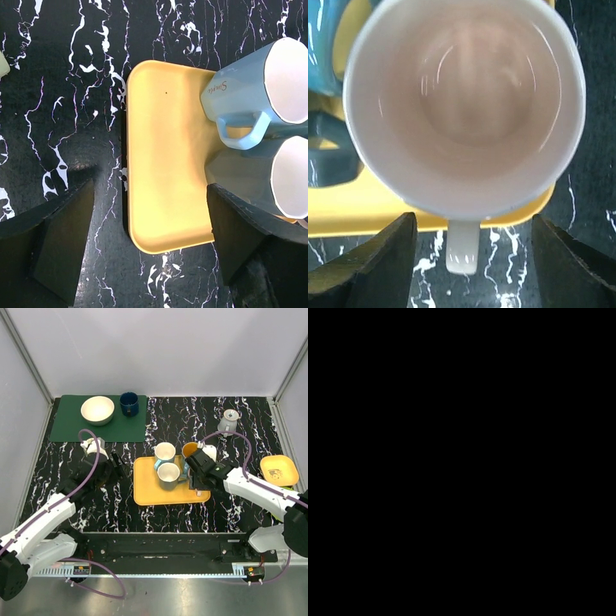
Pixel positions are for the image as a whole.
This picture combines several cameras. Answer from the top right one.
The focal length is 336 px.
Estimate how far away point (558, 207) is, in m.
0.229
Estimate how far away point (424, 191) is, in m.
0.136
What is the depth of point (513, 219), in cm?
21.8
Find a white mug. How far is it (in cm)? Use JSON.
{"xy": [464, 90], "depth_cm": 19.7}
